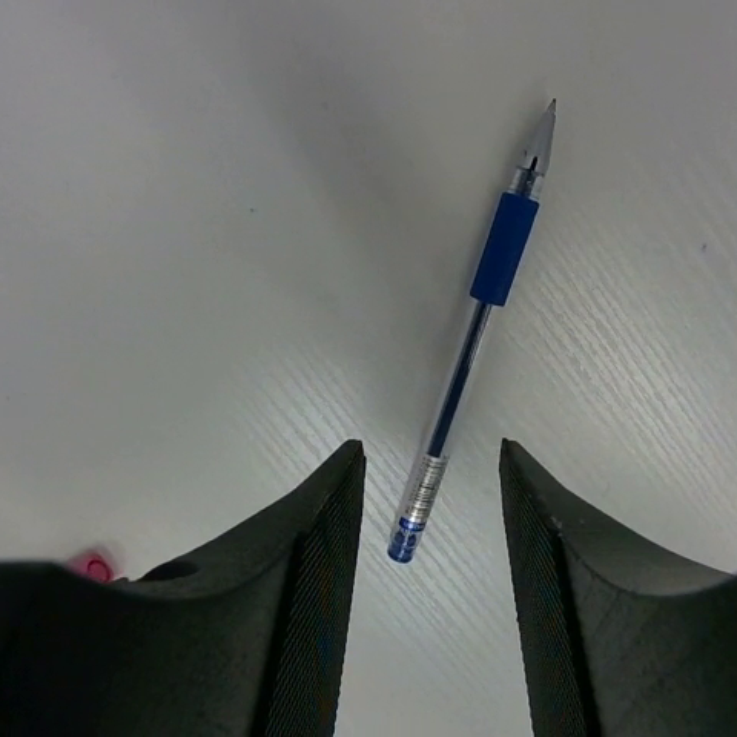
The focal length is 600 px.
fingertip plane to the pen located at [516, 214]	2 inches
the pen L/R of the gripper	right
